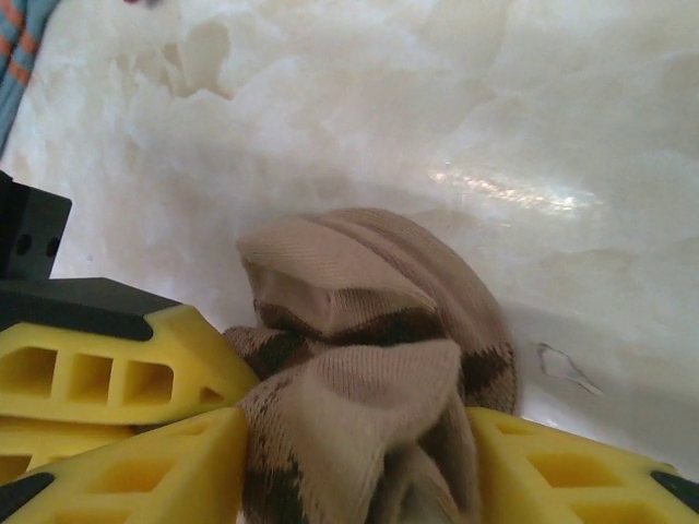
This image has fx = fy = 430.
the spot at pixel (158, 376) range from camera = 10.8 centimeters
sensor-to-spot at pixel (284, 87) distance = 14.0 centimeters
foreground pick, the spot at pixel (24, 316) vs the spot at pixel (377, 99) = the spot at pixel (24, 316)
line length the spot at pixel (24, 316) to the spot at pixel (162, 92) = 12.0 centimeters
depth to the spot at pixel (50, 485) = 6.1 centimeters
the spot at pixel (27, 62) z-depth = 23.4 centimeters
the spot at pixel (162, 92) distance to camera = 17.6 centimeters
